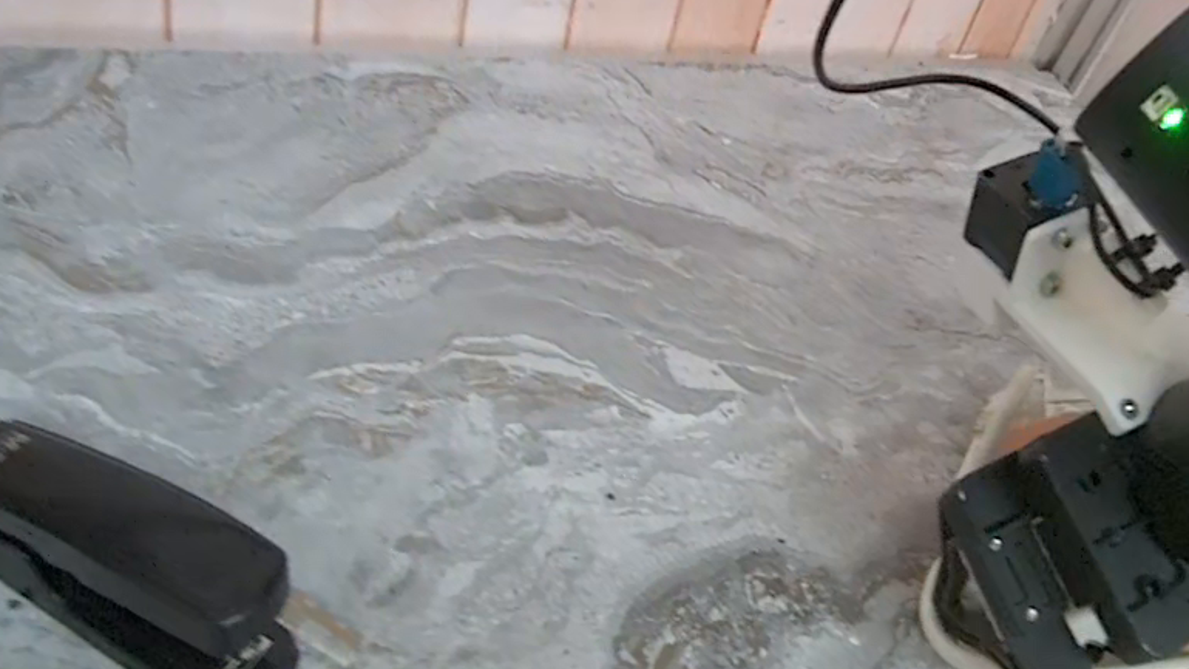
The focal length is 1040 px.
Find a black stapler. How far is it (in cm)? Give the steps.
Position in the image: (121, 553)
Edges: (77, 632), (171, 485)
Size in pixels = sqrt((171 - 77)^2 + (632 - 485)^2) = 174 px
Real size ≈ 4.5 cm
Distance = focal length * real size / size in pixels = 1040 * 4.5 / 174 = 26.9 cm
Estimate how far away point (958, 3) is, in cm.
71.6
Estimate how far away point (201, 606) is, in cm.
26.0
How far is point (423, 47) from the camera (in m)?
0.552
